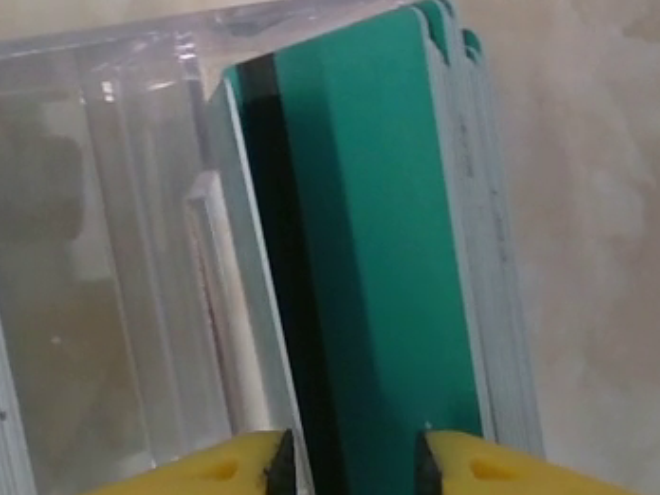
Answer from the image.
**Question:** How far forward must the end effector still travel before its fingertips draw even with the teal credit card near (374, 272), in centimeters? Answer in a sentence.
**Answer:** I'd say 2.5 centimetres.

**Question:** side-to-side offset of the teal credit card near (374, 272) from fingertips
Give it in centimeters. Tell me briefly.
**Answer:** Roughly 0.3 centimetres right.

